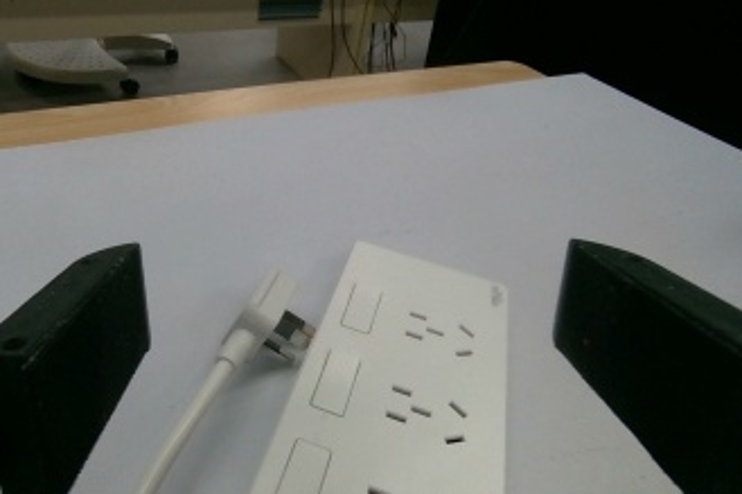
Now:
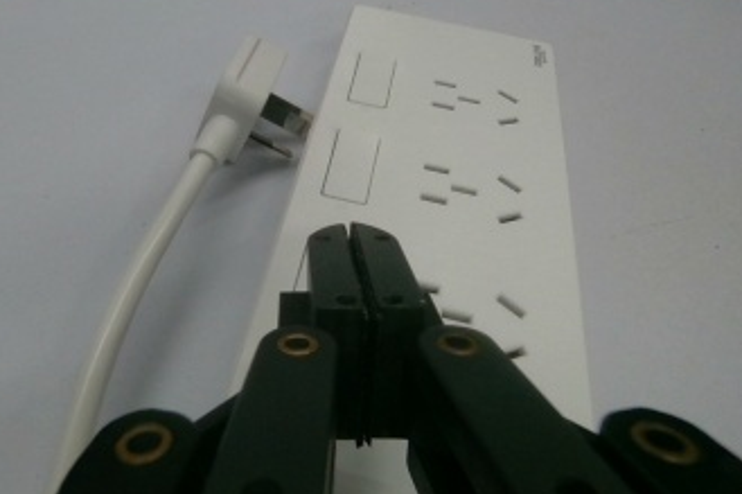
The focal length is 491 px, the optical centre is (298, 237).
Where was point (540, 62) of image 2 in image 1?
[496, 301]
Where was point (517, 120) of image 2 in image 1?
[471, 353]
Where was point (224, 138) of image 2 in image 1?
[243, 348]
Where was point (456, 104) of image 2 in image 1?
[425, 335]
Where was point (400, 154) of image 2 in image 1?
[375, 375]
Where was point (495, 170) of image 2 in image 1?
[447, 396]
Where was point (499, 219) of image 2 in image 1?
[446, 440]
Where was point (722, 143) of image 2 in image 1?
hidden
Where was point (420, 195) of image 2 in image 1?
[386, 412]
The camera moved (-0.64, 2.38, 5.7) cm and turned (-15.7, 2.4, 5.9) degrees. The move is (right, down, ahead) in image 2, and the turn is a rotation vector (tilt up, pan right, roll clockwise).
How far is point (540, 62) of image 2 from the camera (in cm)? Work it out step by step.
In image 1: (496, 301)
Lens distortion: small
Corrected for the turn = (496, 301) rotated by (15.7, -2.4, -5.9) degrees = (472, 146)
Disparity in y = 146 - 62 = 84 px
Pixels from centre = 146 - 237 = -91 px
Depth = (focal length * move down - pixels from centre * move ahead) / disparity = (491 * 2.38 - (-91) * 5.7) / 84 = (1168.58 - (-518.7)) / 84 = 1687.28 / 84 = 20.1 cm
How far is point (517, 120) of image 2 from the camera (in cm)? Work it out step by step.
In image 1: (471, 353)
Lens distortion: small
Corrected for the turn = (471, 353) rotated by (15.7, -2.4, -5.9) degrees = (449, 199)
Disparity in y = 199 - 120 = 79 px
Pixels from centre = 199 - 237 = -38 px
Depth = (focal length * move down - pixels from centre * move ahead) / disparity = (491 * 2.38 - (-38) * 5.7) / 79 = (1168.58 - (-216.6)) / 79 = 1385.18 / 79 = 17.5 cm
